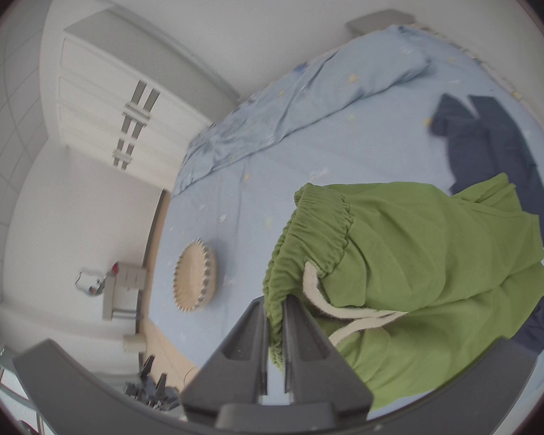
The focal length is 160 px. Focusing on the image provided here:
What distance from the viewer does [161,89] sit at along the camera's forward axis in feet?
2.628

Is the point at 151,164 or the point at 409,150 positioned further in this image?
the point at 151,164

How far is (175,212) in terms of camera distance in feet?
3.415

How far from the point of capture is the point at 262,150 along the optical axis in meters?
0.627

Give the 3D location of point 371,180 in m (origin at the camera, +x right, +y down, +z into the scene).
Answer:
(0.227, -0.084, 0.333)

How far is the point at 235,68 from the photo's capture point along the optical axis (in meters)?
1.089

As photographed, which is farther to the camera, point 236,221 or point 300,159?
point 236,221

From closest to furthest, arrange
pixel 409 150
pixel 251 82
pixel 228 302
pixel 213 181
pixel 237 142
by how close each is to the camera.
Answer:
pixel 409 150 → pixel 228 302 → pixel 237 142 → pixel 213 181 → pixel 251 82

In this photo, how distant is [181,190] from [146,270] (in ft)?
8.184

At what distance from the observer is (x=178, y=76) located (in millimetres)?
889

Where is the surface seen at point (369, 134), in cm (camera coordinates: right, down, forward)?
(26.0, -21.8, 36.5)

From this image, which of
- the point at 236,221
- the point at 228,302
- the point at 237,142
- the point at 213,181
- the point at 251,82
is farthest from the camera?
the point at 251,82

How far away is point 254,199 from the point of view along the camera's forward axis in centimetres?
55.3

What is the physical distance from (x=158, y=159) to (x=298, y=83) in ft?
5.527

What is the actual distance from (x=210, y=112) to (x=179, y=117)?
251mm

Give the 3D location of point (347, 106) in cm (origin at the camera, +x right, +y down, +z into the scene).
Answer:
(24.8, -35.9, 43.7)

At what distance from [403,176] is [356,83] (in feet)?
1.125

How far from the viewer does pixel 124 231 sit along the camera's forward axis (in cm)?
227.6

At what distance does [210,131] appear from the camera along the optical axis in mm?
1016

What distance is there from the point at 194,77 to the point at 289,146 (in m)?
1.253

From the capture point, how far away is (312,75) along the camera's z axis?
1.601 ft

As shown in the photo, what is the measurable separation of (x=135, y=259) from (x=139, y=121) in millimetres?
2584
